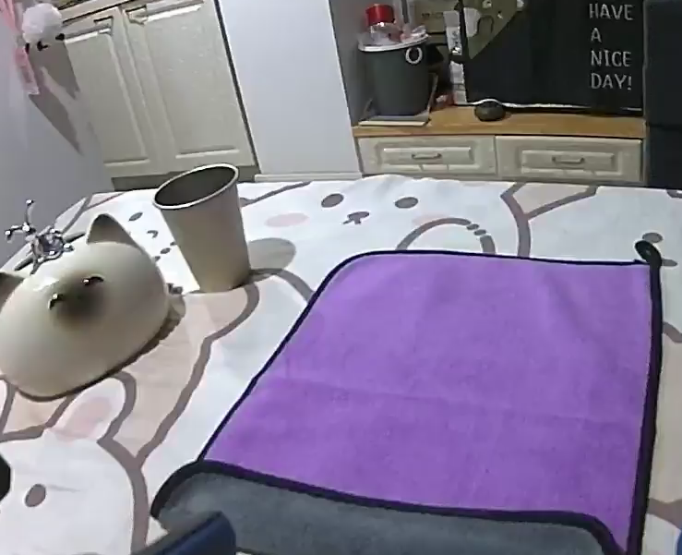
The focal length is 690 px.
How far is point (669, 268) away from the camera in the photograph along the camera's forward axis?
0.55m

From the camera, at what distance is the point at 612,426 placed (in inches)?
16.26

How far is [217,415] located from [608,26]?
193.6cm

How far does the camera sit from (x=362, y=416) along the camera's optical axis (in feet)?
1.56

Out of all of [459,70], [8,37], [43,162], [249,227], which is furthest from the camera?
[459,70]

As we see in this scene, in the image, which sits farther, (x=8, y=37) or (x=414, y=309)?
(x=8, y=37)

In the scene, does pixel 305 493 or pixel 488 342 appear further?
pixel 488 342

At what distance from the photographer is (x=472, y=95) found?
7.544ft

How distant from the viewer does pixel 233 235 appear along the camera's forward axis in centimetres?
64.6

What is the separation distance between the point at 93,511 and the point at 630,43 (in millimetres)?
2059

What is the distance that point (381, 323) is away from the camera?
0.56 meters

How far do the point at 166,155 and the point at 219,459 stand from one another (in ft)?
8.55

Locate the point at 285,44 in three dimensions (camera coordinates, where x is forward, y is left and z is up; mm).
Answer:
(2348, 216, 826)

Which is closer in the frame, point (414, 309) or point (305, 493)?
point (305, 493)

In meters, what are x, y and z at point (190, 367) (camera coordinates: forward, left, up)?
(0.576, 0.130, -0.073)

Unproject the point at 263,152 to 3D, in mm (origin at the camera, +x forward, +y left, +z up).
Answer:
(2655, 310, 488)

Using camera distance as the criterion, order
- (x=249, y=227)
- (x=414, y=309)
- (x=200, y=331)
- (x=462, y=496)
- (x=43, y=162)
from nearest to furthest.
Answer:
(x=462, y=496) < (x=414, y=309) < (x=200, y=331) < (x=249, y=227) < (x=43, y=162)

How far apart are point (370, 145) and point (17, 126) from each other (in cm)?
144.3

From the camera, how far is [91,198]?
979 millimetres

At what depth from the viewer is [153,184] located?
3016 mm

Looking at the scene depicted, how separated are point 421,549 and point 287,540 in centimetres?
8.2

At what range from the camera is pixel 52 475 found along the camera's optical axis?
496mm

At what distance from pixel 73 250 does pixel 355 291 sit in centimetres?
25.7
